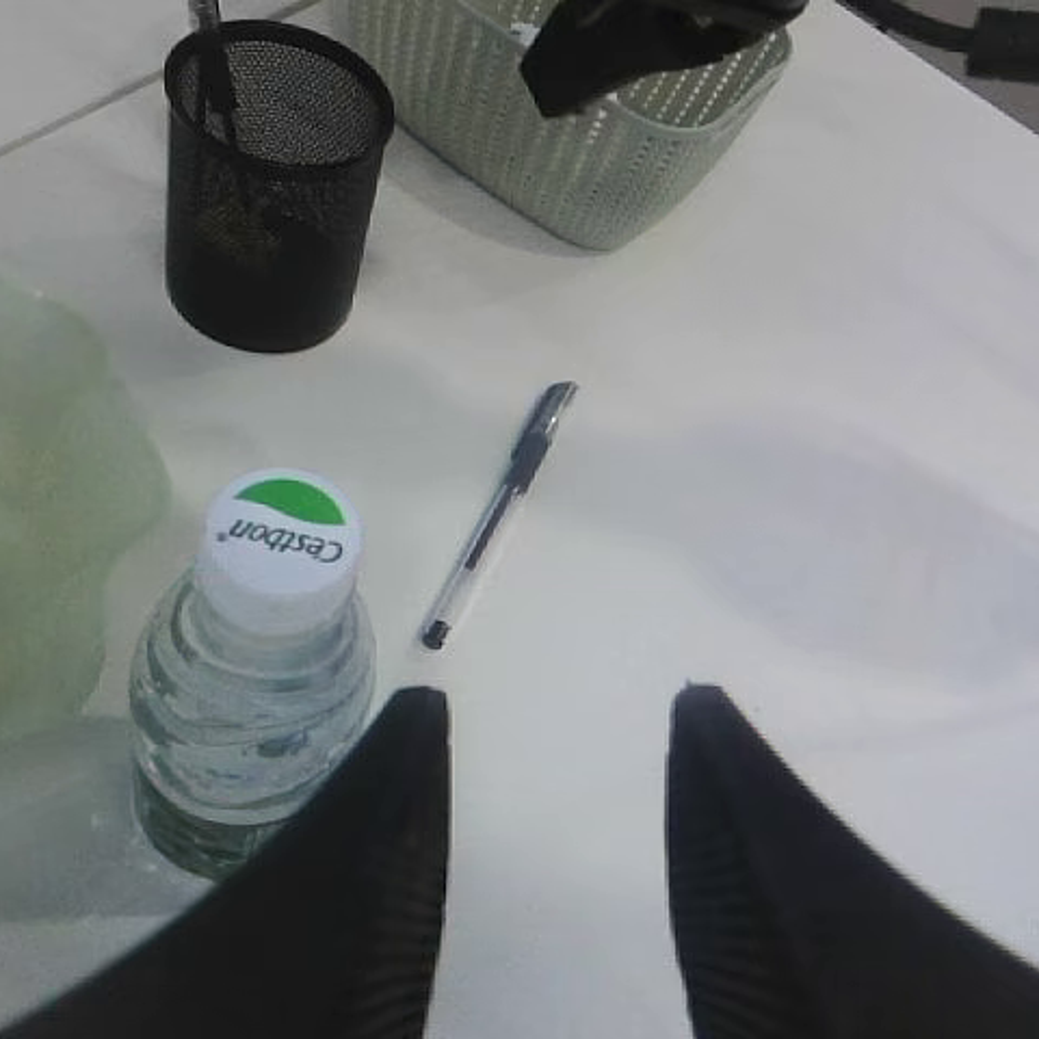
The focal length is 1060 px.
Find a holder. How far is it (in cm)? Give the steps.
Pixel: (278, 185)
Edge pixels: (166, 161), (371, 208)
Span in pixels = √((371 − 166)² + (208 − 161)²) = 210 px
Actual span ≈ 7.7 cm
Depth = focal length × actual span ÷ span in pixels = 1060 × 7.7 ÷ 210 = 38.9 cm
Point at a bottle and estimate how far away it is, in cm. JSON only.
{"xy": [260, 669], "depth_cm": 22.8}
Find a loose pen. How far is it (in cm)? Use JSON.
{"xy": [498, 516], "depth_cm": 44.7}
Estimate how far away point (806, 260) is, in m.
0.611
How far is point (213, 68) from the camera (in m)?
0.407
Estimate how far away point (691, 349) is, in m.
0.542
